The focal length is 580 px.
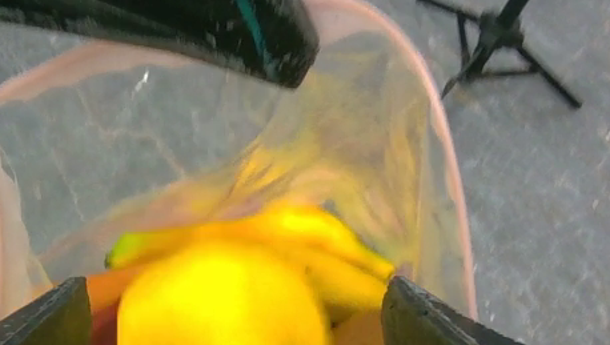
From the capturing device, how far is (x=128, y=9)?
116 millimetres

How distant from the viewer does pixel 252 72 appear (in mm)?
127

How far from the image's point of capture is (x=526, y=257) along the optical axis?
481mm

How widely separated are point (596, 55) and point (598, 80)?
33 millimetres

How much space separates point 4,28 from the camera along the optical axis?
1.650ft

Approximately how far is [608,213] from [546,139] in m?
0.083

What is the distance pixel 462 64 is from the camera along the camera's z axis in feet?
1.870

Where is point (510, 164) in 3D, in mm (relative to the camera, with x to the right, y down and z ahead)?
(178, -5, 528)

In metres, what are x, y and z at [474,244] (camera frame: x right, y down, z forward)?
(0.136, 0.059, 0.480)

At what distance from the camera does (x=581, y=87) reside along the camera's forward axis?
593 millimetres

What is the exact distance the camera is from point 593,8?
0.657 m

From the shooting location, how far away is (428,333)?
0.112 meters

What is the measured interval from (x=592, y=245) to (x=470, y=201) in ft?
0.344

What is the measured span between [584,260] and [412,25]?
0.882 feet

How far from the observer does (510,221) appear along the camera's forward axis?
497 mm

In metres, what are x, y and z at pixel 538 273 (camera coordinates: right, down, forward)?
(0.185, 0.082, 0.476)

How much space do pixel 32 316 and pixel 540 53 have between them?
1.943ft
